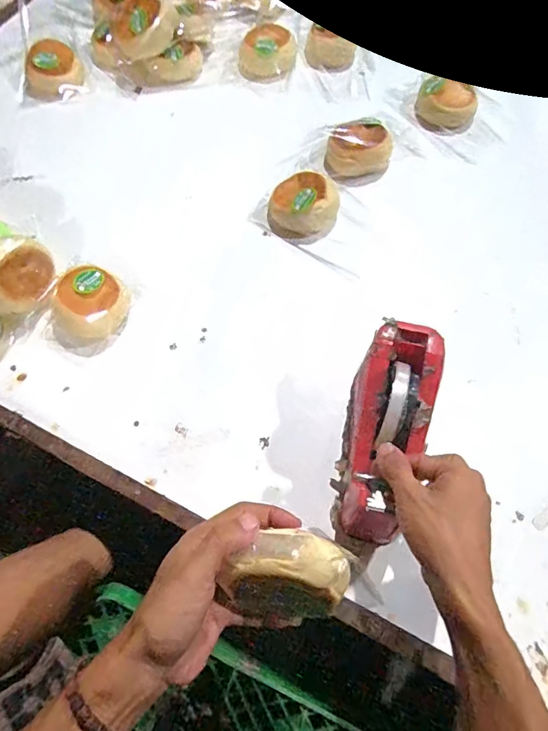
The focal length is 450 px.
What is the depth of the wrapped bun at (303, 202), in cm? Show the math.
Endpoints: (267, 206), (339, 206)
Real size: about 9.8 cm
Apparent size = 339 - 267 = 72 px
Distance from the camera = focal length * real size / apparent size = 450 * 9.8 / 72 = 61.2 cm
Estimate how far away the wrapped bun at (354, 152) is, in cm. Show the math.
Endpoints: (325, 152), (392, 152)
Real size: about 9.8 cm
Apparent size = 392 - 325 = 67 px
Distance from the camera = focal length * real size / apparent size = 450 * 9.8 / 67 = 65.8 cm
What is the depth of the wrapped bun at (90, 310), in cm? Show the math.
Endpoints: (90, 264), (90, 356)
Real size: about 11.2 cm
Apparent size = 356 - 264 = 92 px
Distance from the camera = focal length * real size / apparent size = 450 * 11.2 / 92 = 54.8 cm
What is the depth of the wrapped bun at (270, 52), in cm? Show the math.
Endpoints: (267, 21), (267, 81)
Real size: about 9.6 cm
Apparent size = 81 - 21 = 60 px
Distance from the camera = focal length * real size / apparent size = 450 * 9.6 / 60 = 72.0 cm
